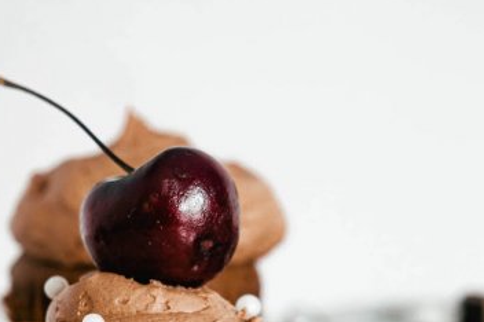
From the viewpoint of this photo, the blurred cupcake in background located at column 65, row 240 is 40 cm away.
